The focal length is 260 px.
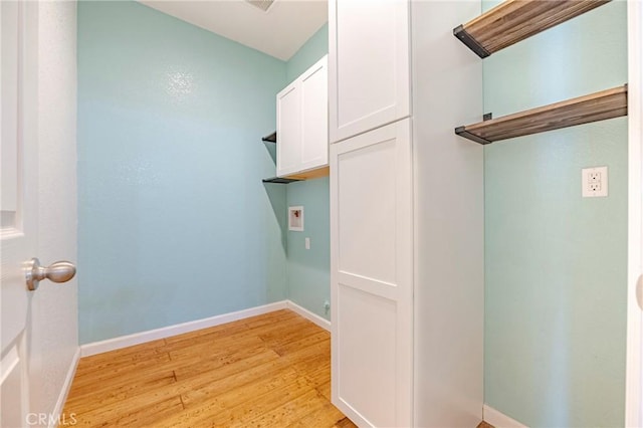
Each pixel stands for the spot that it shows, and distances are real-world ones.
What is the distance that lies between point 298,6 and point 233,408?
3.09m

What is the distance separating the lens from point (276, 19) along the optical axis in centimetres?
247

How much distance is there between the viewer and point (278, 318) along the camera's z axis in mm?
2777

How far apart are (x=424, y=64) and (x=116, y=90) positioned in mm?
2422

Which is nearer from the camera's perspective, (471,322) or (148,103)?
(471,322)

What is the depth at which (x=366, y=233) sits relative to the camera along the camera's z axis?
1290 mm

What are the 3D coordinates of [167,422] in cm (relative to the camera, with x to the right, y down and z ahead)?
(-84, 113, 141)

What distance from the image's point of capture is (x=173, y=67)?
2.42m

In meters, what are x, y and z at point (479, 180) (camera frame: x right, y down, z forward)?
(0.84, -0.18, 1.38)

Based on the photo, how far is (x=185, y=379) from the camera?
1776 mm

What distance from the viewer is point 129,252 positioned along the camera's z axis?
2.22 meters

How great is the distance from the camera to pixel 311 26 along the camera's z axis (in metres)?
2.56

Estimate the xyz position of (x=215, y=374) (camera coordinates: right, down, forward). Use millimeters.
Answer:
(-744, 1125, 1828)

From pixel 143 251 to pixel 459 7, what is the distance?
9.15 ft

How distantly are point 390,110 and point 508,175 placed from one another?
73 centimetres

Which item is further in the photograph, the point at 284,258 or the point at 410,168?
the point at 284,258

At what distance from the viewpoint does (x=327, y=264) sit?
8.27 ft

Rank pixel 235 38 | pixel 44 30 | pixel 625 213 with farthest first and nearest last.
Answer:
1. pixel 235 38
2. pixel 44 30
3. pixel 625 213

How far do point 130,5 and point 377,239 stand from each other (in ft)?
9.44

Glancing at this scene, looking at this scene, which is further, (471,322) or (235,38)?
(235,38)

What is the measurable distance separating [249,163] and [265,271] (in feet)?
4.01

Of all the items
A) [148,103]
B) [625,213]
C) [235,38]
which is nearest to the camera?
[625,213]

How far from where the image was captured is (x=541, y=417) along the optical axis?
1.23 meters
